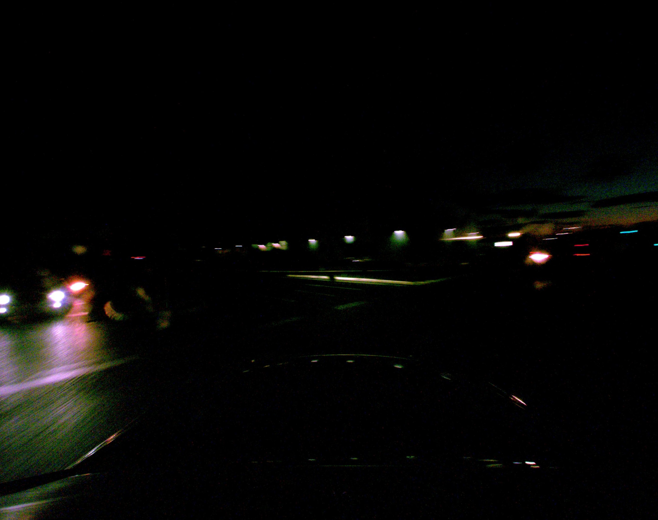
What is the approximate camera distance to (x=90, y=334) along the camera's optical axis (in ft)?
20.6

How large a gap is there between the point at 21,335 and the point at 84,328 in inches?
54.3

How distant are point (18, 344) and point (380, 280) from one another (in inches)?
534

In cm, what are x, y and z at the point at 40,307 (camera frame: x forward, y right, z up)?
(904, -1074, -176)

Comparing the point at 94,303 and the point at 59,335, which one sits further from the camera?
the point at 94,303

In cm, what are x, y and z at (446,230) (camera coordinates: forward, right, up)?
(4386, 2018, 484)

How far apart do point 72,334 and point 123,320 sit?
1.47m

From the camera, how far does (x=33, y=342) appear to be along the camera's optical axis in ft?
19.0

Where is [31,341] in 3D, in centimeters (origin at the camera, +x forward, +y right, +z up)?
(590, -724, -196)

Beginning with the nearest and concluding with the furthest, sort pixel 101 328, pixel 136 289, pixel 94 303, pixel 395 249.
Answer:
1. pixel 101 328
2. pixel 94 303
3. pixel 136 289
4. pixel 395 249

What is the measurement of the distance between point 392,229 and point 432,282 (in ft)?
108

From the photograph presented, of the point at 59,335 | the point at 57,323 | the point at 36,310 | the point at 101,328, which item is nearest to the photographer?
the point at 59,335

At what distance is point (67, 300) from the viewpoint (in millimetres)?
9797

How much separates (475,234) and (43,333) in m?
70.9

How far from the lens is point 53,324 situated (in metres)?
7.86

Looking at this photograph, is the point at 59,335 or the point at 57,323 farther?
the point at 57,323

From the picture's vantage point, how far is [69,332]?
6585 mm

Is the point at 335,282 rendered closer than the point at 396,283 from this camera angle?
No

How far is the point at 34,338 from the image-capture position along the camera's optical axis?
618cm

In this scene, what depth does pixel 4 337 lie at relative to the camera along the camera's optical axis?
647 cm

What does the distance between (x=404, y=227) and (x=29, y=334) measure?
4374 centimetres

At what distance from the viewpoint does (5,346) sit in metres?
5.59

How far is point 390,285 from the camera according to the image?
43.0ft
